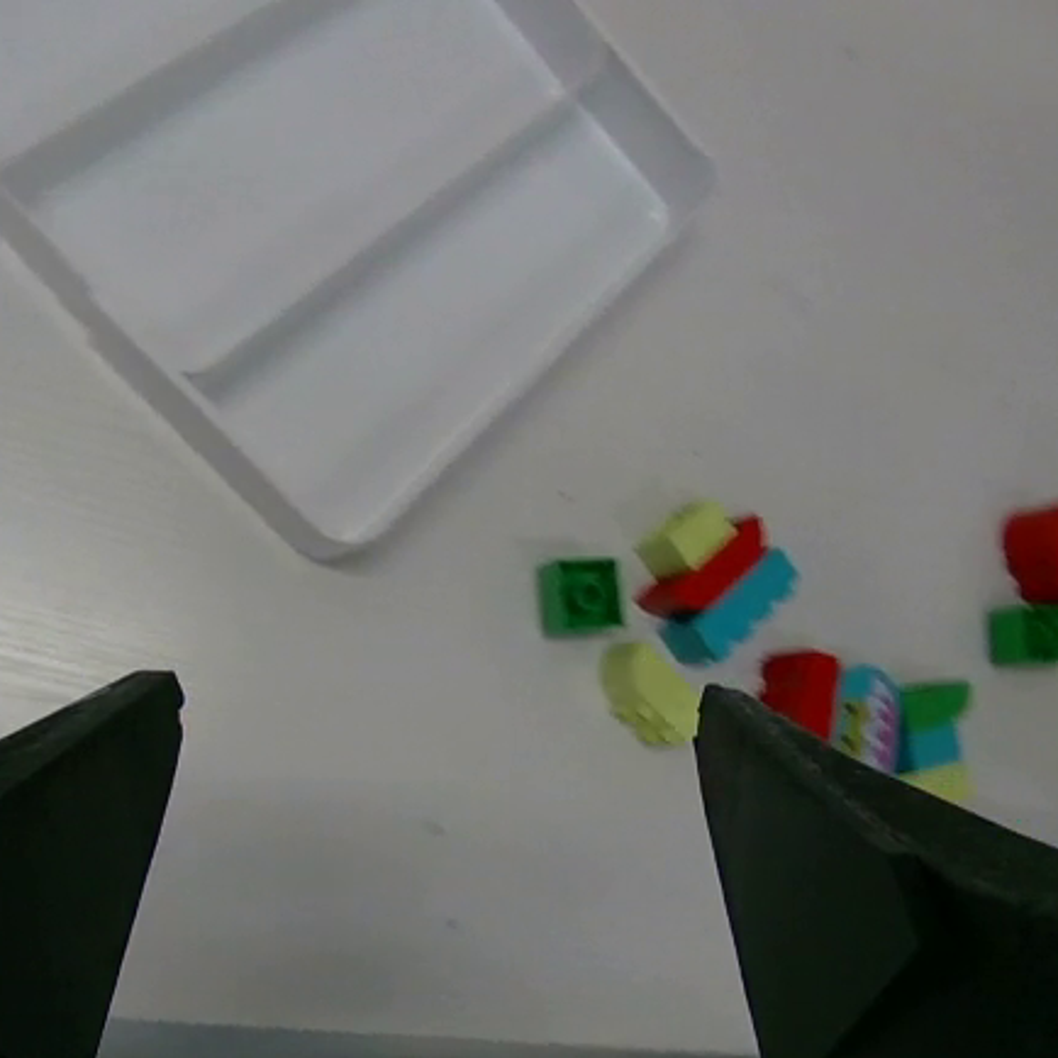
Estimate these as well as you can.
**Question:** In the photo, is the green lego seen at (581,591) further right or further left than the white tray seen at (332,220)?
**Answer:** right

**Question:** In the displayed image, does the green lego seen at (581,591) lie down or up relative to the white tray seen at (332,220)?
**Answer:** down

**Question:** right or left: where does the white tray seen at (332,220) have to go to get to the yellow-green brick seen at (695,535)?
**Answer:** right

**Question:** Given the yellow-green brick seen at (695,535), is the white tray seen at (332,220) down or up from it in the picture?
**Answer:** up

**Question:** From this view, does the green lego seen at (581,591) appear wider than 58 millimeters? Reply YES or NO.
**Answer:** NO

